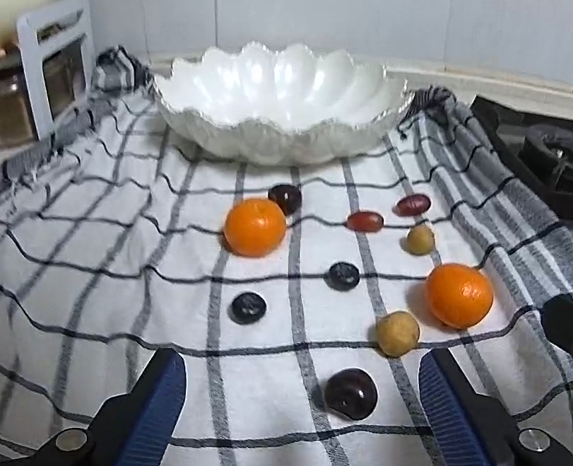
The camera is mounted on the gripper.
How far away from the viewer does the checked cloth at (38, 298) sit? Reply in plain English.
The depth of the checked cloth at (38, 298) is 28.0 cm.
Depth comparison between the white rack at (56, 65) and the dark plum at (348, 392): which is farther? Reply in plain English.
When the white rack at (56, 65) and the dark plum at (348, 392) are compared by camera distance, the farther is the white rack.
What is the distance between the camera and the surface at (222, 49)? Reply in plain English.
The surface at (222, 49) sits 59.2 cm from the camera.
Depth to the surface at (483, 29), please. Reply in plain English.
In this image, the depth of the surface at (483, 29) is roughly 55.7 cm.
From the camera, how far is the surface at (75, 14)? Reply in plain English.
The distance between the lens and the surface at (75, 14) is 49.6 cm.
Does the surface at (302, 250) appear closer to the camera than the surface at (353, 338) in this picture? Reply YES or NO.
NO
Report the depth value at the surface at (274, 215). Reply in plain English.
Looking through the camera, the surface at (274, 215) is about 31.6 cm away.
